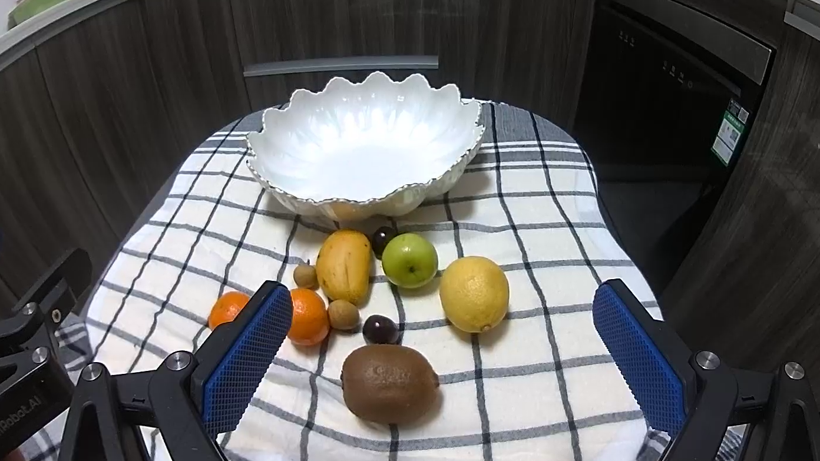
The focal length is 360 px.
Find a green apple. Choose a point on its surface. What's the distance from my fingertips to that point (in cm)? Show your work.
Where the fingertips would meet: at (445, 276), depth ≈ 12.9 cm
Green apple: at (409, 261), depth ≈ 29.2 cm
Ahead = object depth - fingertip depth = 29.2 - 12.9 = 16.3 cm
Right of the fingertips ≈ -2.8 cm
Down from the fingertips ≈ 3.3 cm
Straight-line distance = sqrt(ahead^2 + right^2 + down^2) = sqrt(16.3^2 + (-2.8)^2 + 3.3^2) = 16.9 cm
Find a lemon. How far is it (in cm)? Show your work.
Position in the image: (473, 294)
Edge pixels: (440, 300), (508, 289)
Size in the image = sqrt((508 - 440)^2 + (300 - 289)^2) = 69 px
Real size ≈ 5.2 cm
Distance from the camera = focal length * real size / size in the image = 360 * 5.2 / 69 = 27.1 cm
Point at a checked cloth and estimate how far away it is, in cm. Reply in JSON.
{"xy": [526, 406], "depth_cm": 21.9}
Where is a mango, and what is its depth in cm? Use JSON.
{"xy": [344, 264], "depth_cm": 29.2}
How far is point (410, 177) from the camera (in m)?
0.435
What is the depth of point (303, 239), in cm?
35.2
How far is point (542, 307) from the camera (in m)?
0.292
